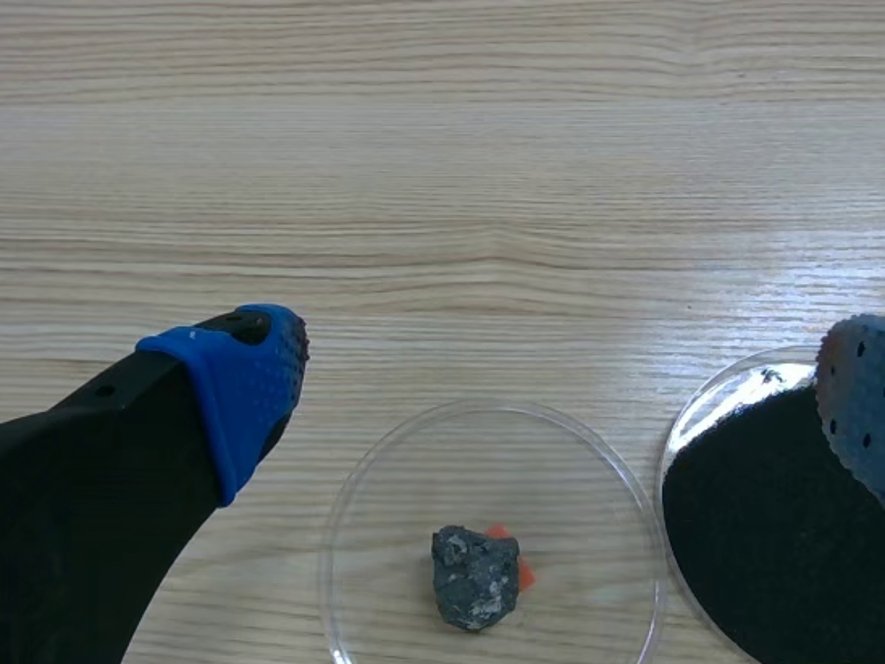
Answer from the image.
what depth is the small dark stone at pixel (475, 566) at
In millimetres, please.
approx. 159 millimetres
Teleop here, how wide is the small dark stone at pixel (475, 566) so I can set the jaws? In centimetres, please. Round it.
approx. 2 centimetres
